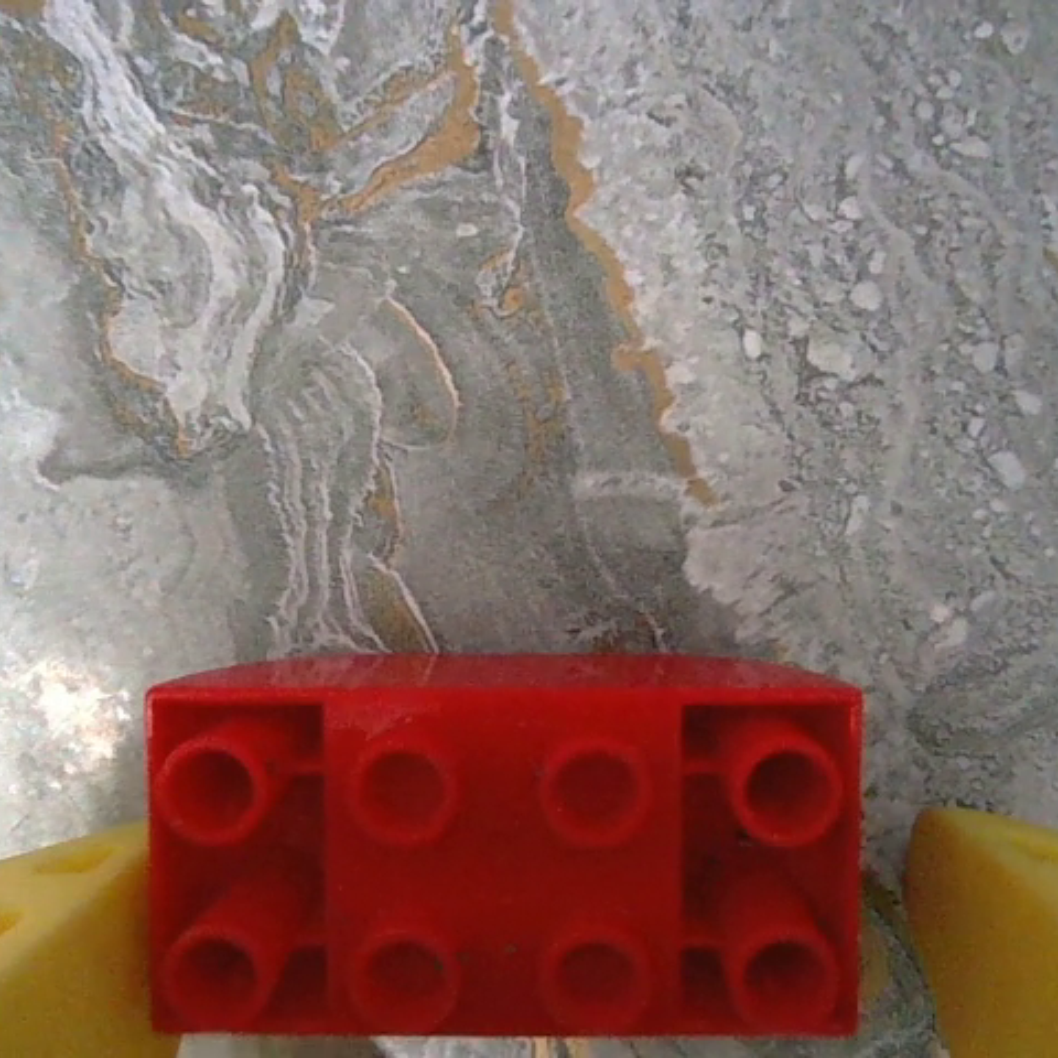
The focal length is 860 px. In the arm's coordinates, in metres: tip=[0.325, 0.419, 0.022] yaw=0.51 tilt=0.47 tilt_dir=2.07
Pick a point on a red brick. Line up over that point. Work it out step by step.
Red brick: at (508, 871)
Spot straight below the gripper: (561, 855)
Offset right in the picture ≈ -0.005 m
Offset up in the picture ≈ 0.007 m
Picture right, in the arm's axes = (cos(yaw), sin(yaw)) = (cos(0.51), sin(0.51)) = (0.873, 0.488)
Picture up, in the arm's axes = (-sin(yaw), cos(yaw)) = (-0.488, 0.873)
Move = offset right · picture right + offset up · picture up = -0.005 · (0.873, 0.488) + 0.007 · (-0.488, 0.873) = (-0.008, 0.004) m
Goal = tip + move = (0.325, 0.419) + (-0.008, 0.004) = (0.317, 0.423) m
Length of the move = √((-0.008)² + 0.004²) = 0.009 m
Lined up to begin with (within 0.02 m)? 0.009 < 0.02, so yes
